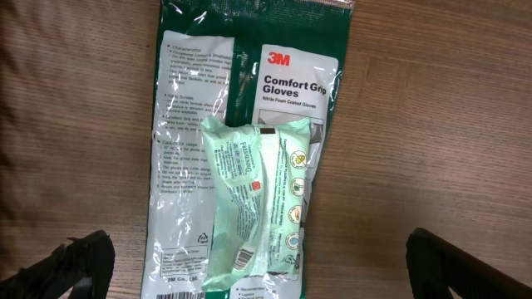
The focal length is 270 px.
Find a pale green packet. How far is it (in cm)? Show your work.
Location: (258, 152)
Opposite edges: (255, 124), (255, 274)
Span in pixels = 274 - 124 = 150 px
Physical span ≈ 10.8 cm
Distance from the camera = focal length × physical span / span in pixels = 270 × 10.8 / 150 = 19.4 cm
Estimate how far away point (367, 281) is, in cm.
24.9
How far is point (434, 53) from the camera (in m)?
0.23
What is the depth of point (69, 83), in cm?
19.7
